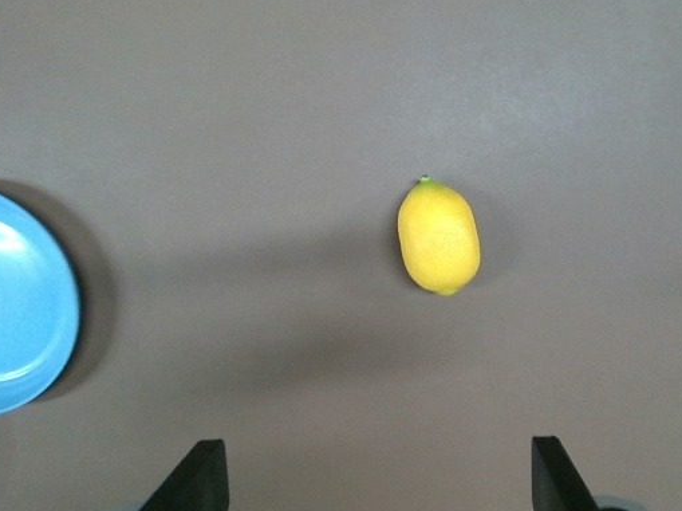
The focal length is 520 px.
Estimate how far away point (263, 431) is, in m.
0.461
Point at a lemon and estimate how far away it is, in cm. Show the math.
Position in the image: (437, 236)
Edges: (427, 177), (449, 295)
Apparent span = sqrt((449 - 427)^2 + (295 - 177)^2) = 120 px
Physical span ≈ 9.2 cm
Depth = focal length * physical span / apparent span = 520 * 9.2 / 120 = 39.9 cm
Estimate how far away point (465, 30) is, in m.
0.403
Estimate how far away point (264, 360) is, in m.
0.451
